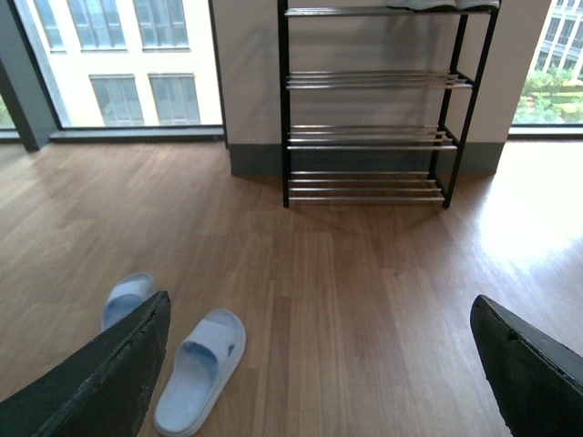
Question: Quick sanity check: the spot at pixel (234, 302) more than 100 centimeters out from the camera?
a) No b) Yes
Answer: a

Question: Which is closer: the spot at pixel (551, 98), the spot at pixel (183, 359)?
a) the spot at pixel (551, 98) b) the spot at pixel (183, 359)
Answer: b

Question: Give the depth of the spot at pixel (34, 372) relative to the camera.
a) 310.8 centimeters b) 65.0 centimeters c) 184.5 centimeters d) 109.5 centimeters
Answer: b

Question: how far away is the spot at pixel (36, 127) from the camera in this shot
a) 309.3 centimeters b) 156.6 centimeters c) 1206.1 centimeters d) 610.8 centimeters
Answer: b

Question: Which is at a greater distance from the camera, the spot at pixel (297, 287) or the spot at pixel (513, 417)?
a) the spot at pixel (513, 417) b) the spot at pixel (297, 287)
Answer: b

